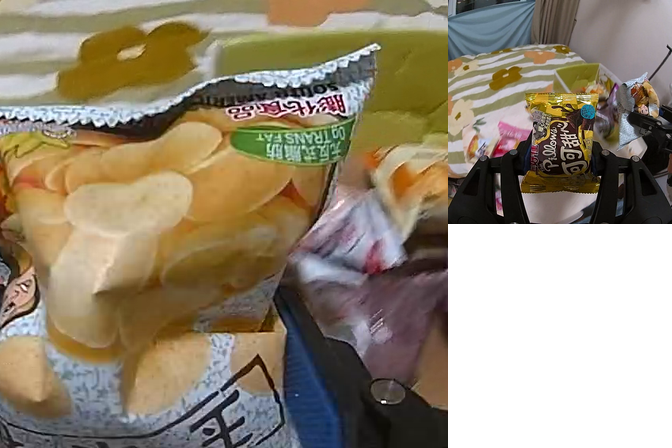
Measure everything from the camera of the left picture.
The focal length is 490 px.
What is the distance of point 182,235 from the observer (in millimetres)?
79

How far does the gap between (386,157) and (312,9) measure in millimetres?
633

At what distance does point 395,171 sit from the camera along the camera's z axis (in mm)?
365

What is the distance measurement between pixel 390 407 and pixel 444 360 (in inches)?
11.25

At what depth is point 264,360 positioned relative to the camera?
96 millimetres

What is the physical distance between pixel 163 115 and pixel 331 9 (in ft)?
3.043

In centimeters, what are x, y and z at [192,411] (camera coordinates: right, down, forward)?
(-0.5, 3.7, 9.0)

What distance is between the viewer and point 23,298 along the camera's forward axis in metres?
0.094

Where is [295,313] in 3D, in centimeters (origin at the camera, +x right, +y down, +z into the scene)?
(1.6, 1.9, 10.3)

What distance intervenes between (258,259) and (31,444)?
6.3cm

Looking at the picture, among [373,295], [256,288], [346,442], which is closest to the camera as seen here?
[346,442]

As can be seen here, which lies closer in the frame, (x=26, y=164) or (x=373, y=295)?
(x=26, y=164)

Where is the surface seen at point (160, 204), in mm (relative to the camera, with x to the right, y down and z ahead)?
(-11, -3, 80)

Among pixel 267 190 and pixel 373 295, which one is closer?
pixel 267 190

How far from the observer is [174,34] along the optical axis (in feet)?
2.811

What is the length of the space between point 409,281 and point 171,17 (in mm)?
781

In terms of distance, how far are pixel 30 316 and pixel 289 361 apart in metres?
0.053

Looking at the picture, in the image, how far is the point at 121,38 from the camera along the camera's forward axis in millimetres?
867

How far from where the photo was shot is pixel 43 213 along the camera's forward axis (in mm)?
78

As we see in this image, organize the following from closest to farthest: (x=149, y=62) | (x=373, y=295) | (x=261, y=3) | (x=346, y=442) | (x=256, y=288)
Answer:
(x=346, y=442)
(x=256, y=288)
(x=373, y=295)
(x=149, y=62)
(x=261, y=3)

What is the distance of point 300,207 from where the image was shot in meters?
0.089

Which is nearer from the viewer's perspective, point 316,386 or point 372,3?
point 316,386

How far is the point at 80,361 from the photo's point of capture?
3.20 inches
